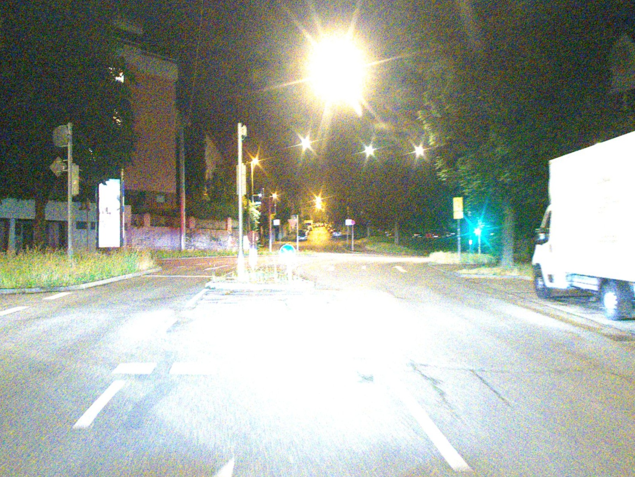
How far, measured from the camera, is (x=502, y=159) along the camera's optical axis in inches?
888

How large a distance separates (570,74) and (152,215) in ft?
102

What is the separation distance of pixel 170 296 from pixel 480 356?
9.31m

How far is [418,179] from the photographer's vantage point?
72.1m

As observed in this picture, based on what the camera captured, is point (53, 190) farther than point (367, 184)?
No

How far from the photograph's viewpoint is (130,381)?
274 inches

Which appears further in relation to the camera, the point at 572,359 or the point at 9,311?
the point at 9,311

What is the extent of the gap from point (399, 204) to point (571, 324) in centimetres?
6184

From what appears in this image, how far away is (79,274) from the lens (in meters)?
17.8

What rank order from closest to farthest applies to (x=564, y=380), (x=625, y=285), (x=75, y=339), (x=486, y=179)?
1. (x=564, y=380)
2. (x=75, y=339)
3. (x=625, y=285)
4. (x=486, y=179)

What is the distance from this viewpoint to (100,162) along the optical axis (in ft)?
98.7

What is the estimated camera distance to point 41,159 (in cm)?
2991

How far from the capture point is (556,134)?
2147 centimetres

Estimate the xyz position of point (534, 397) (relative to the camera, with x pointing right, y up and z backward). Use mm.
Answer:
(2071, -1444, -6594)

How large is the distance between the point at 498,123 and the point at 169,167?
3450 centimetres

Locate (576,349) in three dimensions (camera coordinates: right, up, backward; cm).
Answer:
(343, -140, -912)

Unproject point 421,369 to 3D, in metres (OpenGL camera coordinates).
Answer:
(1.17, -1.40, -7.74)

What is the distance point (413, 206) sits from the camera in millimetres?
72424

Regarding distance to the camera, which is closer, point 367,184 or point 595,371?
point 595,371

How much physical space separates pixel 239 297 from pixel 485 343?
759cm

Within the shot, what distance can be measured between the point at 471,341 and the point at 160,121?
44871mm

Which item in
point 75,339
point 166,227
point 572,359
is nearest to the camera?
point 572,359

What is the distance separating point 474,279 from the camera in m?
22.8
